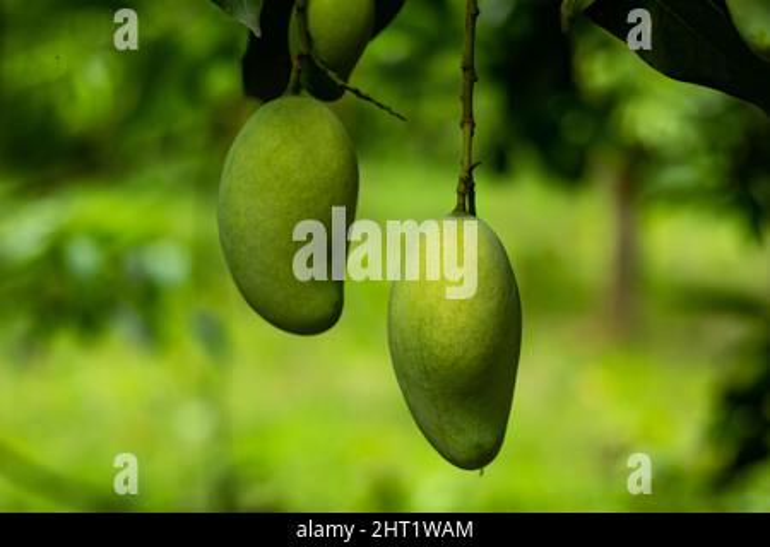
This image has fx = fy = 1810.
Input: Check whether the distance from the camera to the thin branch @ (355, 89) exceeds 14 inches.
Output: yes
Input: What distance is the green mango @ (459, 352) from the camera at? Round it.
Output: 84 centimetres
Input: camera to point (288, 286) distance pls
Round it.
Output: 88 centimetres
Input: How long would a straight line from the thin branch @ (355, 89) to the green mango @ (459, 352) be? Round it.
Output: 14 centimetres
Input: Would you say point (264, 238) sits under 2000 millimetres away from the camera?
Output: yes
